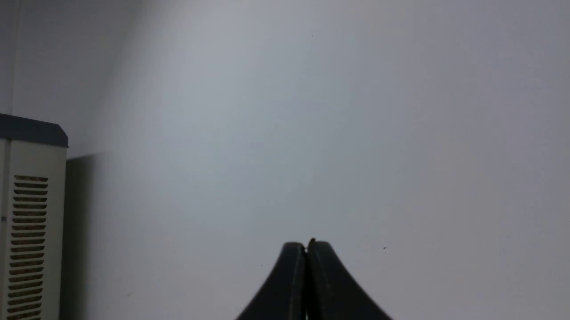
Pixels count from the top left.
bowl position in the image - Bowl not found.
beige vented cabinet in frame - Yes.
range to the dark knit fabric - Not in frame.
